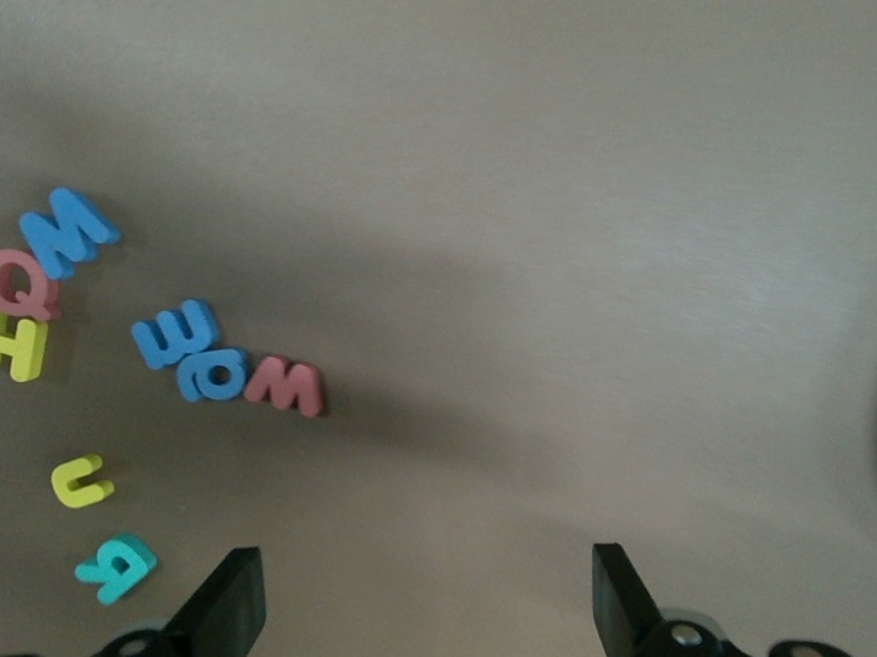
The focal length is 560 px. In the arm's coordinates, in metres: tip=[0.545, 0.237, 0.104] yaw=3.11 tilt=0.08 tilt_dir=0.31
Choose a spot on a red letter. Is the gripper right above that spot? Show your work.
Red letter: pixel (291, 387)
Going straight down, the gripper lands at: (457, 442)
Error right in the picture ≈ -0.077 m
Error up in the picture ≈ 0.029 m
Picture right, in the arm's axes = (cos(yaw), sin(yaw)) = (cos(3.11), sin(3.11)) = (-1.000, 0.032)
Picture up, in the arm's axes = (-sin(yaw), cos(yaw)) = (-0.032, -1.000)
Move = error right × picture right + error up × picture up = -0.077 × (-1.000, 0.032) + 0.029 × (-0.032, -1.000) = (0.076, -0.031) m
Goal = tip + move = (0.545, 0.237) + (0.076, -0.031) = (0.621, 0.206) m
Distance to move = √(0.076² + (-0.031)²) = 0.082 m
Lined up (within 0.02 m)? 0.082 ≥ 0.02, so no
